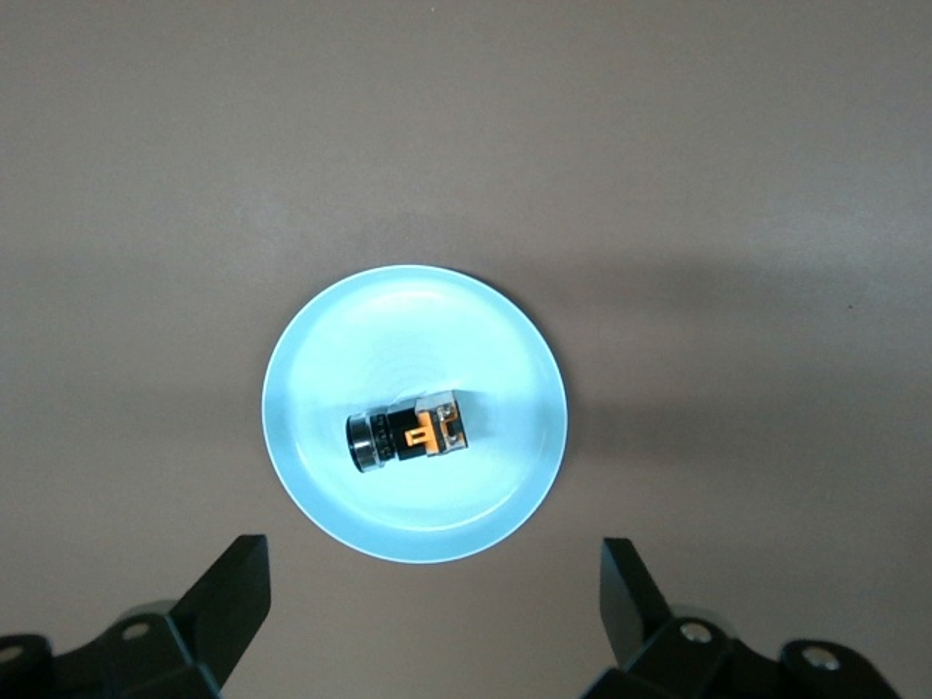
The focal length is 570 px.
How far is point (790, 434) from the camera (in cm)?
34.0
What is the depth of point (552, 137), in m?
0.322
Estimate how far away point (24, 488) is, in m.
0.387
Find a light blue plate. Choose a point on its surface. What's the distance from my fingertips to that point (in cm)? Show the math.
Where the fingertips would meet: pixel (435, 569), depth ~ 16.4 cm
Light blue plate: pixel (393, 334), depth ~ 34.1 cm
Ahead = object depth - fingertip depth = 34.1 - 16.4 = 17.7 cm
Right of the fingertips ~ -3.6 cm
Down from the fingertips ~ -7.5 cm
Distance = sqrt(ahead**2 + right**2 + down**2) = sqrt(17.7**2 + (-3.6)**2 + (-7.5)**2) = 19.6 cm
